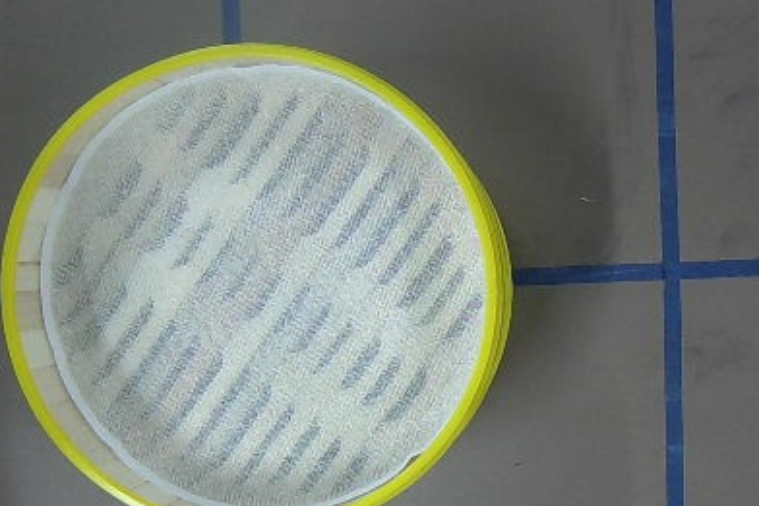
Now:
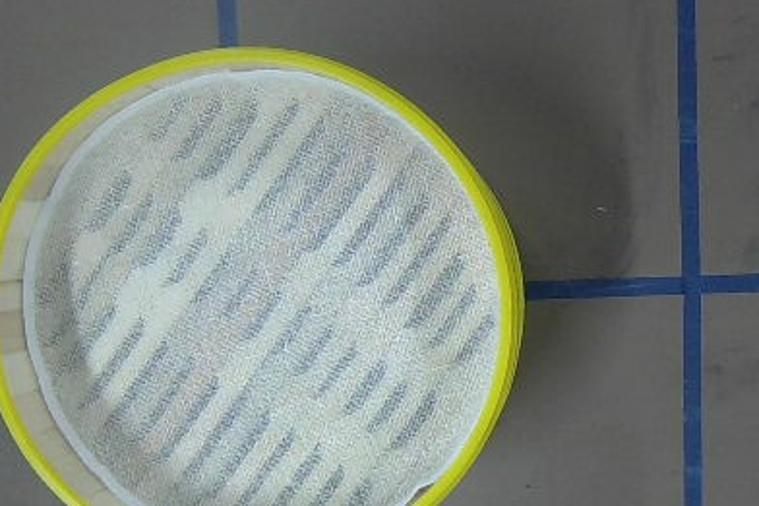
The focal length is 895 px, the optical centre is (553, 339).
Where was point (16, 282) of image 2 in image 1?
[35, 263]
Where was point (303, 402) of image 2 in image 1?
[302, 377]
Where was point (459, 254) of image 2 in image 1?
[449, 237]
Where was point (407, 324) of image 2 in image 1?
[400, 304]
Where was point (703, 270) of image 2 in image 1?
[682, 257]
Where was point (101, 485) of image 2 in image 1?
[113, 455]
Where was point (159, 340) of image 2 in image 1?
[168, 319]
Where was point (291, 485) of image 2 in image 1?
[291, 456]
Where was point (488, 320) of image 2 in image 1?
[476, 299]
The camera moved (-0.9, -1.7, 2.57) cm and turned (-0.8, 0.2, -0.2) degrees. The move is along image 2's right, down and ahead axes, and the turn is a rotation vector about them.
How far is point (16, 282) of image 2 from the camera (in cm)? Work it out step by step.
In image 1: (35, 263)
Lens distortion: small
Corrected for the turn = (35, 263) rotated by (0.8, -0.2, 0.2) degrees = (30, 248)
Parallax in y = 248 - 282 = -34 px
Pixels from centre = 248 - 339 = -91 px
Depth = (focal length × move down - pixels from centre × move ahead) / parallax = (895 × (-1.7) - (-91) × 2.57) / (-34) = (-1521.5 - (-233.87)) / (-34) = -1287.63 / (-34) = 37.9 cm
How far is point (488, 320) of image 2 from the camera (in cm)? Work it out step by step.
In image 1: (476, 299)
Lens distortion: small
Corrected for the turn = (476, 299) rotated by (0.8, -0.2, 0.2) degrees = (473, 286)
Parallax in y = 286 - 320 = -34 px
Pixels from centre = 286 - 339 = -53 px
Depth = (focal length × move down - pixels from centre × move ahead) / parallax = (895 × (-1.7) - (-53) × 2.57) / (-34) = (-1521.5 - (-136.21)) / (-34) = -1385.29 / (-34) = 40.7 cm
